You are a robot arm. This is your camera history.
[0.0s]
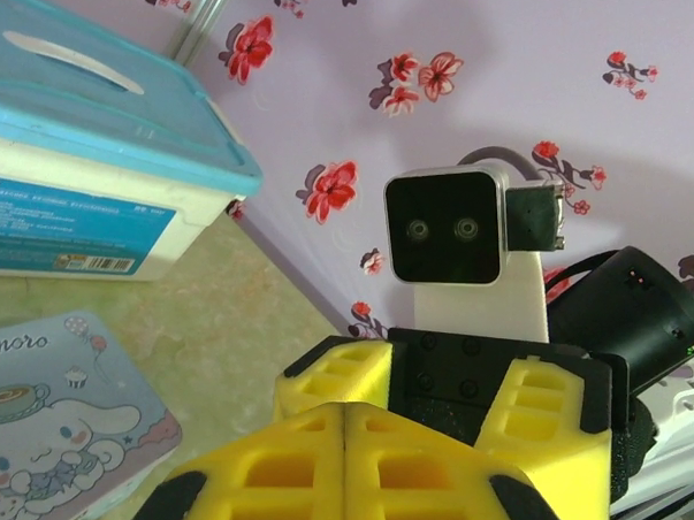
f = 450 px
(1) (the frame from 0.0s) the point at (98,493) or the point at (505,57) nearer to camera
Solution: point at (98,493)
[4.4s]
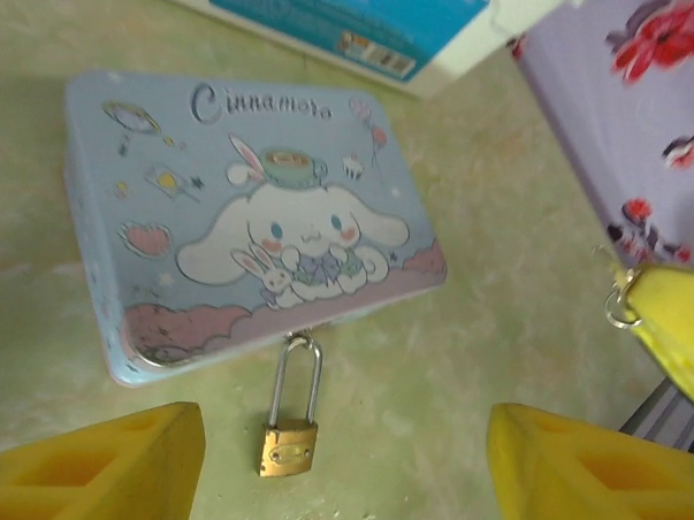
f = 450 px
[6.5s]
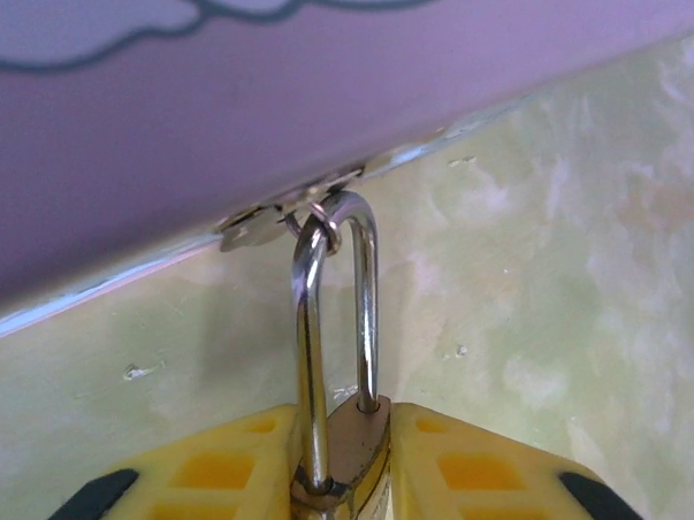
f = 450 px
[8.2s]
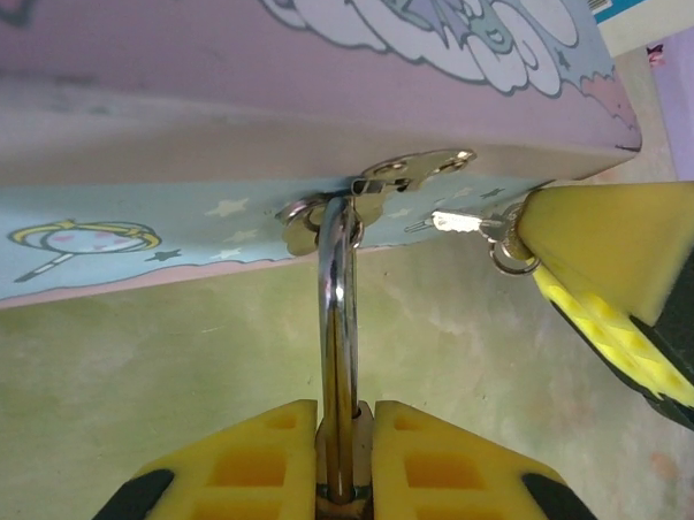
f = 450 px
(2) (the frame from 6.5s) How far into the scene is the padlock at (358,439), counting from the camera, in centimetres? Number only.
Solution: 8.8
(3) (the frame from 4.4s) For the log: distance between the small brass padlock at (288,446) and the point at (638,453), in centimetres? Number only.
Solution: 19.0
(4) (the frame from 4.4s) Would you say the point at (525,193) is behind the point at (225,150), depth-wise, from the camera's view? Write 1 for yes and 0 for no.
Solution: 1
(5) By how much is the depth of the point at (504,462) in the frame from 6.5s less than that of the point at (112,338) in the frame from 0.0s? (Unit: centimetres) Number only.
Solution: 26.9
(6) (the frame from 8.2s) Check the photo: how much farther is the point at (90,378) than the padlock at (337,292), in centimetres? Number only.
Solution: 3.9
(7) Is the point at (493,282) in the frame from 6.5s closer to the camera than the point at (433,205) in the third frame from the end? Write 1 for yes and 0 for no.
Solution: 1
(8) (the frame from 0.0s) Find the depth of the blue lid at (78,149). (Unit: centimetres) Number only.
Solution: 31.7
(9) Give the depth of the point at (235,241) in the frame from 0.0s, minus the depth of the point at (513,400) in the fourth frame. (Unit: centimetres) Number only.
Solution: 48.9
